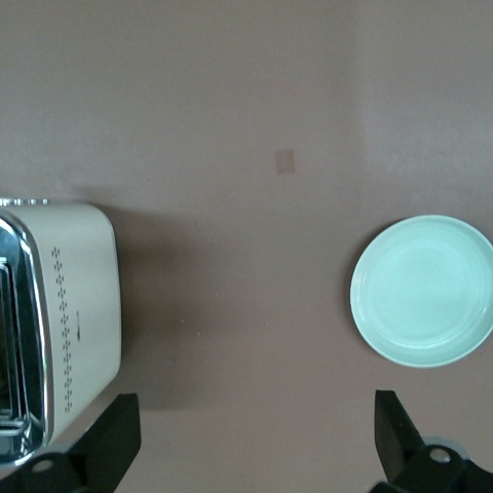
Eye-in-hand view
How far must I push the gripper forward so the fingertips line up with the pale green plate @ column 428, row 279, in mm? 357
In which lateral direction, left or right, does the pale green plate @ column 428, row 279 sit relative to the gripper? right
